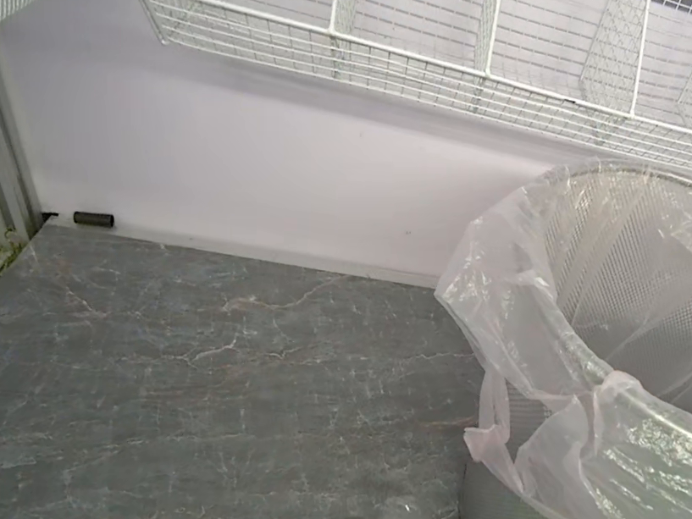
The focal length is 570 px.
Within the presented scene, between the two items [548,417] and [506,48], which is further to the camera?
[506,48]

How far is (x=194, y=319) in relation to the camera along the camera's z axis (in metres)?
0.649

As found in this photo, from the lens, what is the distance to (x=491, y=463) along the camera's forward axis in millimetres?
341

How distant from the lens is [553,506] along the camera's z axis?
0.948 feet

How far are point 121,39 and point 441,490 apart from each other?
491mm

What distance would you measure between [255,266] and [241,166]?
0.103 meters

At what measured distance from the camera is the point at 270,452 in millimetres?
536

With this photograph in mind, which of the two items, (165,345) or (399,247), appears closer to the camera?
(165,345)

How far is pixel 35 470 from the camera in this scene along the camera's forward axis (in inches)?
20.68

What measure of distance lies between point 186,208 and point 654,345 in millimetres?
535

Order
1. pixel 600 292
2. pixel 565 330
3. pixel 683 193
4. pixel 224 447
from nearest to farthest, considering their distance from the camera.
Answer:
pixel 565 330
pixel 683 193
pixel 600 292
pixel 224 447

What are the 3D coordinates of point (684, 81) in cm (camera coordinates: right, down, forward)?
(34.8, -17.9, 53.8)

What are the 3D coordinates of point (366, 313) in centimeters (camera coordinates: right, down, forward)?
(2.8, 5.8, 66.8)

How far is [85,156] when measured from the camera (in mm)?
728

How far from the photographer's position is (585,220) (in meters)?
0.409

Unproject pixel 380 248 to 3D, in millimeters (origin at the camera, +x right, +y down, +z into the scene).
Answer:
(49, -12, 732)

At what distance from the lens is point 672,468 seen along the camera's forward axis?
220 millimetres

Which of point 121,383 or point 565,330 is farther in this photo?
point 121,383

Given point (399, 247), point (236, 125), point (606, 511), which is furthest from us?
point (399, 247)

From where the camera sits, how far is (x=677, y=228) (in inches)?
15.60

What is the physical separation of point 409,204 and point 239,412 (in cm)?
28.2

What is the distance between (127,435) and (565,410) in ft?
1.338

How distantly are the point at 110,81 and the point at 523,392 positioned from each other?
1.769 feet
